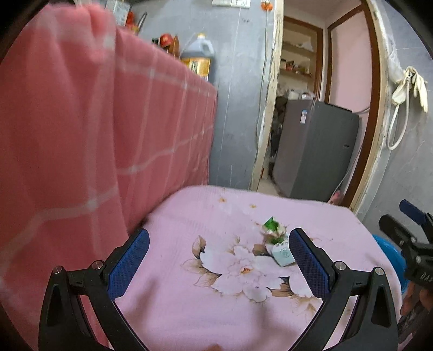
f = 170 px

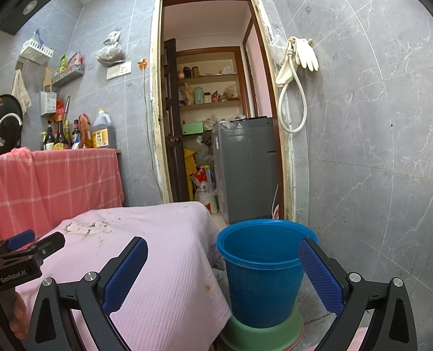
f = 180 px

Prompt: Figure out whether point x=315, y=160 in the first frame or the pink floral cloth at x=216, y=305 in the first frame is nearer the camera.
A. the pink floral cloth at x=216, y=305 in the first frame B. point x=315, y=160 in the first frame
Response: A

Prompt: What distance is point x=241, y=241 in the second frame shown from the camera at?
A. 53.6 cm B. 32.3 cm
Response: A

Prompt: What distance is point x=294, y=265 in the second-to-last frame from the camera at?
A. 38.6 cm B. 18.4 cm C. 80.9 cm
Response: B

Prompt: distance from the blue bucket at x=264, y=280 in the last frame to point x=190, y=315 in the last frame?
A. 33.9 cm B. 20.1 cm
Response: B

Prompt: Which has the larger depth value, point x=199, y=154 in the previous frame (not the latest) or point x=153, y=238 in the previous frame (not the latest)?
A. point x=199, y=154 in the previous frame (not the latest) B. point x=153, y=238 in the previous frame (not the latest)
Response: A

